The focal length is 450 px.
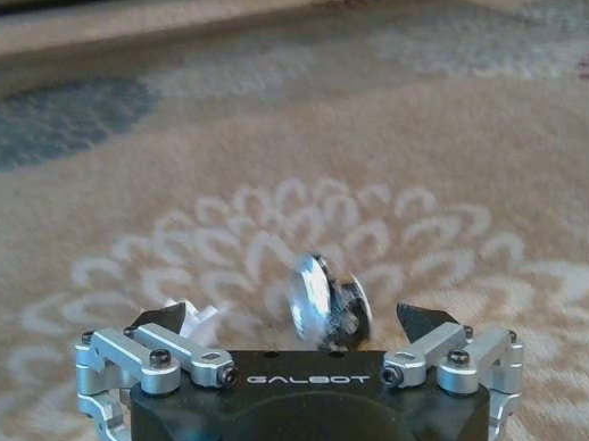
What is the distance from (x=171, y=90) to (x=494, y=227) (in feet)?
1.898

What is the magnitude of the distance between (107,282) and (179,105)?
40.0 centimetres

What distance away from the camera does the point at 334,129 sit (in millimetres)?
587

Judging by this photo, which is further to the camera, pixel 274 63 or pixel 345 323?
pixel 274 63

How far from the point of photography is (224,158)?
21.53 inches

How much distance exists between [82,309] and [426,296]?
27.5cm

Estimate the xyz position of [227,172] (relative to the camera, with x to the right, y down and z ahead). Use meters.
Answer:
(-0.079, -0.057, 0.520)

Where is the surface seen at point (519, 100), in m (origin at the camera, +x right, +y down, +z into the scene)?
(0.304, -0.163, 0.613)

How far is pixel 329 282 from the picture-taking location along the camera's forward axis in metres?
0.282

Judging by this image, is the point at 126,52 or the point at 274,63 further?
the point at 126,52

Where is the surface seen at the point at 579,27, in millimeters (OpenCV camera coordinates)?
(535, -363, 851)

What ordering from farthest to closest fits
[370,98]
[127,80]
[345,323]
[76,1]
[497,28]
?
[76,1], [497,28], [127,80], [370,98], [345,323]

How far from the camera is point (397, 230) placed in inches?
16.19

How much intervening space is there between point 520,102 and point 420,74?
0.565 feet

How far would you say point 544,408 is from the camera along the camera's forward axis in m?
0.270

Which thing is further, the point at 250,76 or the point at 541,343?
the point at 250,76

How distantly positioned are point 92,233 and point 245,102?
33.9cm

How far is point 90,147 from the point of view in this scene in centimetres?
60.6

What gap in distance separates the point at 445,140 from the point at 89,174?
0.438 m

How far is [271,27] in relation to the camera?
1.058 m

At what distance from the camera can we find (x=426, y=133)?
558 millimetres

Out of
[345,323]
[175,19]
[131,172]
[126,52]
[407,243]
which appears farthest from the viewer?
[175,19]

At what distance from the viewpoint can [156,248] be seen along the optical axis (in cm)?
41.6
